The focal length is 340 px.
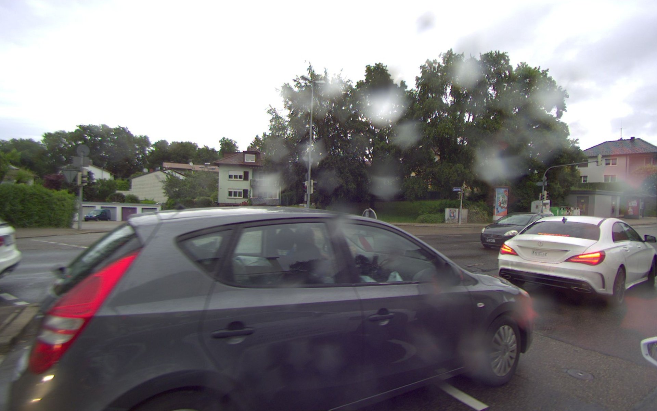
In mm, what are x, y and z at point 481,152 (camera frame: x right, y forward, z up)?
(15720, 35089, 5590)

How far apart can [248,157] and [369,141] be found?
22.1 meters

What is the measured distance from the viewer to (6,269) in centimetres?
482

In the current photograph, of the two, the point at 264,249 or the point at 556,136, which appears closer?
the point at 264,249

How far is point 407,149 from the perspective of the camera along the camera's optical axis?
35178 mm

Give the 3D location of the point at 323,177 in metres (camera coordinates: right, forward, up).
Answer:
(-0.75, 35.63, 3.06)

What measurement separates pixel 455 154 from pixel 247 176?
31503mm

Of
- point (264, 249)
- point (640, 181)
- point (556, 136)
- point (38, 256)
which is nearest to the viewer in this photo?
point (264, 249)

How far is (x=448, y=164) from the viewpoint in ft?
106

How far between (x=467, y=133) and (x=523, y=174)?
11950 mm

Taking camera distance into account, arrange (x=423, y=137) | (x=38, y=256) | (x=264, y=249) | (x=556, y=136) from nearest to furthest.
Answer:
(x=264, y=249)
(x=38, y=256)
(x=423, y=137)
(x=556, y=136)

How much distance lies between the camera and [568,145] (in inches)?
1408

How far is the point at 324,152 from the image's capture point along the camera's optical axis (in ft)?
116

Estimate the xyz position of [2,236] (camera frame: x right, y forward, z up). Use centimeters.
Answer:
(-471, 483, -39)

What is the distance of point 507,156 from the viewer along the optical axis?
40.3 meters

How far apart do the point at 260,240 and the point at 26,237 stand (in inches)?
168

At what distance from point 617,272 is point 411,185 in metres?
28.4

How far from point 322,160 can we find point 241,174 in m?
22.5

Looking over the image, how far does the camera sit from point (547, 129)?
3527 cm

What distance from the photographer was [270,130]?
39.2 m

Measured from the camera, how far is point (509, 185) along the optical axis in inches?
1505

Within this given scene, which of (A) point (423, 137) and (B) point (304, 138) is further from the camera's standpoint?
(B) point (304, 138)

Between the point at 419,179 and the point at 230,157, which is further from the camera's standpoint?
the point at 230,157
